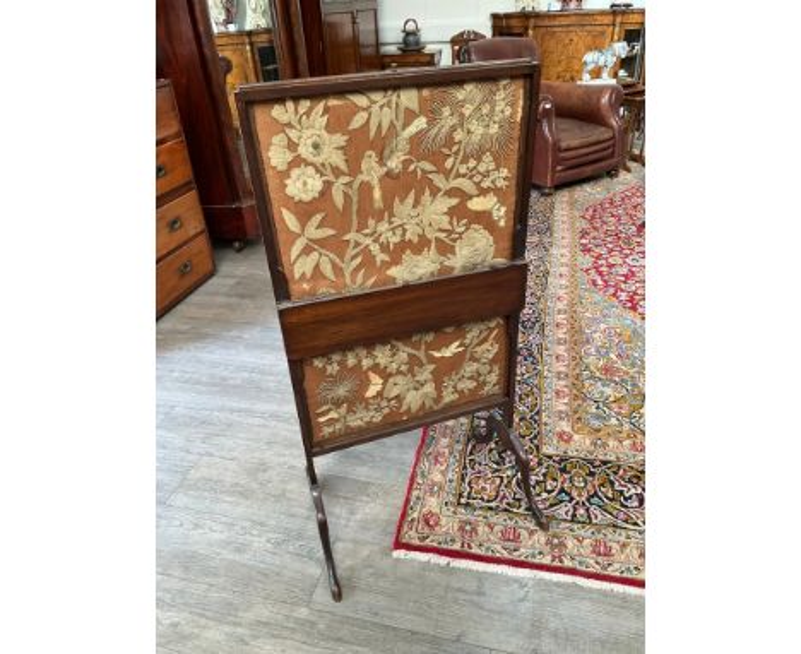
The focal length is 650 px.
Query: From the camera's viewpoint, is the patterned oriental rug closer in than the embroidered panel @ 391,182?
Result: No.
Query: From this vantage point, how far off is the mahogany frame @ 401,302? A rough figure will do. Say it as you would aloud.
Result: Four feet.
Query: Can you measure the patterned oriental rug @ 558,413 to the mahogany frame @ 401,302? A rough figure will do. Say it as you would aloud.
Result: Three feet.
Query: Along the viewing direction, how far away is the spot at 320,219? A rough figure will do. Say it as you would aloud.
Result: Four feet.
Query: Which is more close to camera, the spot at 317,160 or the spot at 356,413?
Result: The spot at 317,160.
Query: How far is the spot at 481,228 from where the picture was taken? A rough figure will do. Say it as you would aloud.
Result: Four feet.
